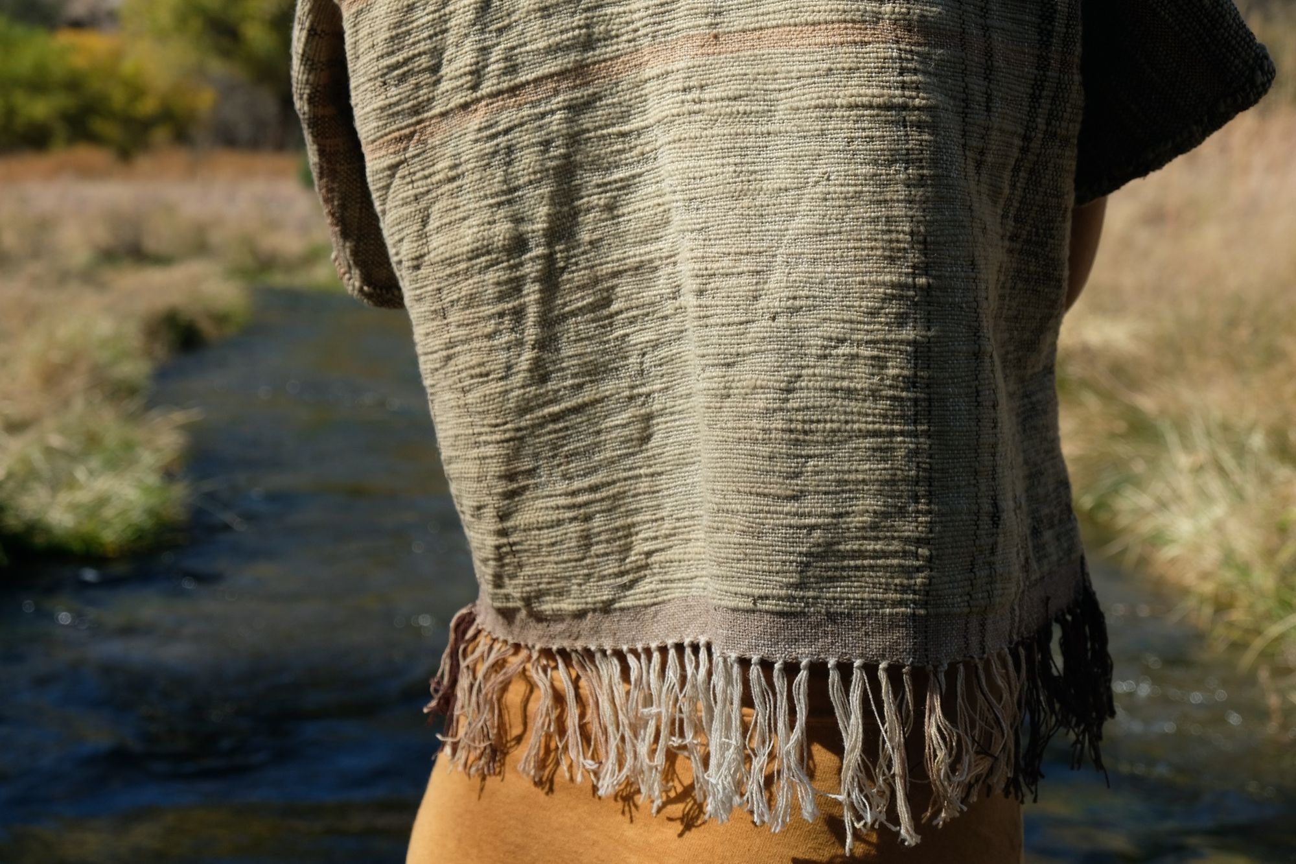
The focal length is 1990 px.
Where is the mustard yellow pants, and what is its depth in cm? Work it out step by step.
Pixel: (675, 826)
Edge pixels: (421, 811), (1017, 831)
Size in the image = sqrt((1017 - 421)^2 + (831 - 811)^2) = 596 px
Physical size: about 36.0 cm
Depth = focal length * physical size / size in the image = 1990 * 36.0 / 596 = 120.2 cm
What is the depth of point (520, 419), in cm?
118.2
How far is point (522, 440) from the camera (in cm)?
118.6
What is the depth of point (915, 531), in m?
1.094
